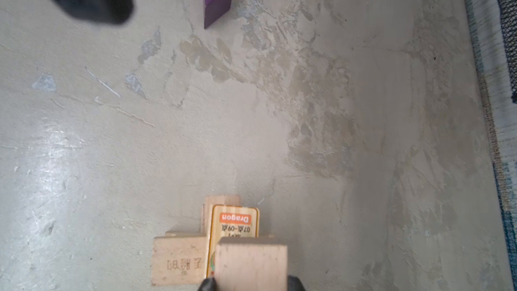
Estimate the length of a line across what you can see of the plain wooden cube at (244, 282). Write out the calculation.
Physical size ~ 2.7 cm
Endpoints: (216, 282), (286, 283)
Size in pixels = sqrt((286 - 216)**2 + (283 - 282)**2) = 70 px
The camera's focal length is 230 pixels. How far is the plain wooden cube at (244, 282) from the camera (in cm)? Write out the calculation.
Distance from the camera = focal length * physical size / size in pixels = 230 * 2.7 / 70 = 8.9 cm
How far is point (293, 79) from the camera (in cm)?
26.2
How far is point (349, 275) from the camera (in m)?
0.23
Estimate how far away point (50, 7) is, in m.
0.21
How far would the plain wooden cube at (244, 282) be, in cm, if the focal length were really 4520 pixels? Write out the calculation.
Distance from the camera = focal length * physical size / size in pixels = 4520 * 2.7 / 70 = 174.3 cm
